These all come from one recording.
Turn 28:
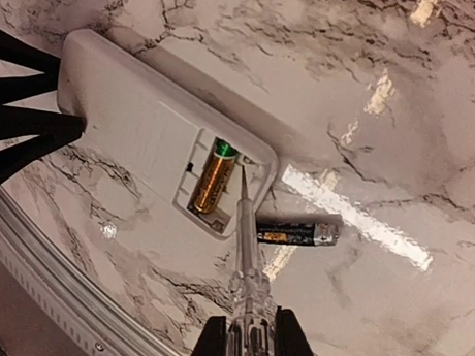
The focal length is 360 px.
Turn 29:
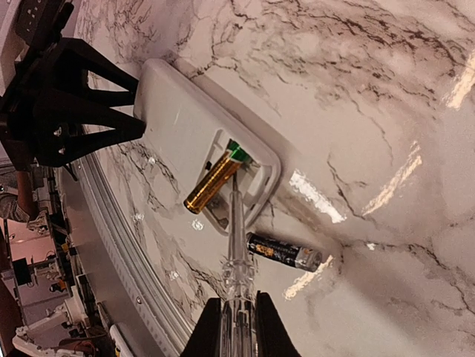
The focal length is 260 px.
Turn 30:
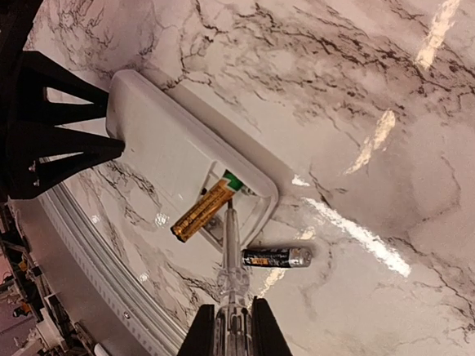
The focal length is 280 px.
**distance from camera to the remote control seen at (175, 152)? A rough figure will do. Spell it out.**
six inches

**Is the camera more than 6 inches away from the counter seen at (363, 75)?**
no

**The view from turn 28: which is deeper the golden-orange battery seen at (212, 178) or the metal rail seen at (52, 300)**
the metal rail

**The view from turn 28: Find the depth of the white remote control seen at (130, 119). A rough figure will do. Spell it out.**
six inches

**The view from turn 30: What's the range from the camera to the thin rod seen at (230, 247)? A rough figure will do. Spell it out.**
four inches

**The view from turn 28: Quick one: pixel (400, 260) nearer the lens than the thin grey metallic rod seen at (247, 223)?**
no

